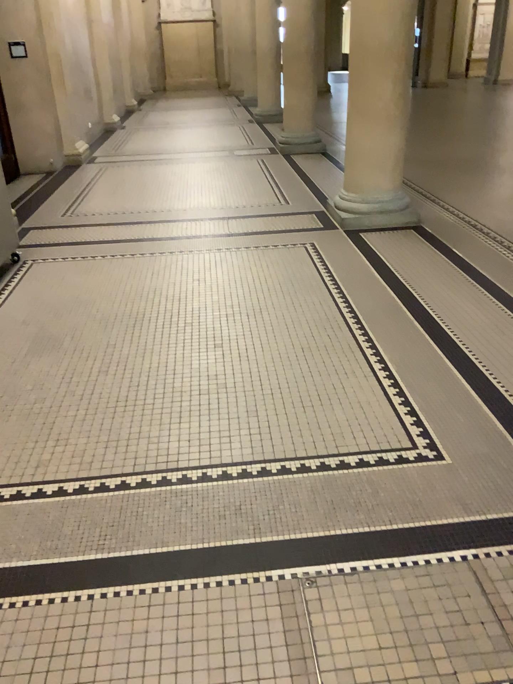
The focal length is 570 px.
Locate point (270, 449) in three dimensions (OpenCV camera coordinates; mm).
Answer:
(61, 479, 2371)

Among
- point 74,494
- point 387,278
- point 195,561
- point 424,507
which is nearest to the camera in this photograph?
point 195,561

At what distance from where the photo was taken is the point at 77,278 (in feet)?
14.0

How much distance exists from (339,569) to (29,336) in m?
2.41

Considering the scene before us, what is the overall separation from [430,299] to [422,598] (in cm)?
229

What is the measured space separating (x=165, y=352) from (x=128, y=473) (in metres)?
1.01

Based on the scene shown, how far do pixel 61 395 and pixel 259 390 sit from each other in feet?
3.21

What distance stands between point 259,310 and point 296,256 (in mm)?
1026

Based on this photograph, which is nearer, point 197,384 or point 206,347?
point 197,384

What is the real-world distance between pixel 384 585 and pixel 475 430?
94 cm

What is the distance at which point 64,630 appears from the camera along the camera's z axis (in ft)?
5.41

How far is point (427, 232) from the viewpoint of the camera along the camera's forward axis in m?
4.93

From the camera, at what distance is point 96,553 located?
1901 mm

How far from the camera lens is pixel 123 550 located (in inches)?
75.2

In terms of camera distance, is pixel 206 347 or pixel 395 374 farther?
pixel 206 347

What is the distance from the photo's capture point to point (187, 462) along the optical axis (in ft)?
7.58

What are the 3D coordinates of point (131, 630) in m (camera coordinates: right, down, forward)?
(-0.36, 0.86, 1.64)

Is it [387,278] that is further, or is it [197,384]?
[387,278]

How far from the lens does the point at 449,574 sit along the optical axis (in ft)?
5.81

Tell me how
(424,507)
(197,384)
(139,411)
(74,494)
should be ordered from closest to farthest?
(424,507) < (74,494) < (139,411) < (197,384)

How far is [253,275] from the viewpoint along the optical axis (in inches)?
163

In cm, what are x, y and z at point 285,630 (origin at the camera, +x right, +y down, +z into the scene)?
(9, 85, 163)

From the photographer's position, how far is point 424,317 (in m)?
3.40
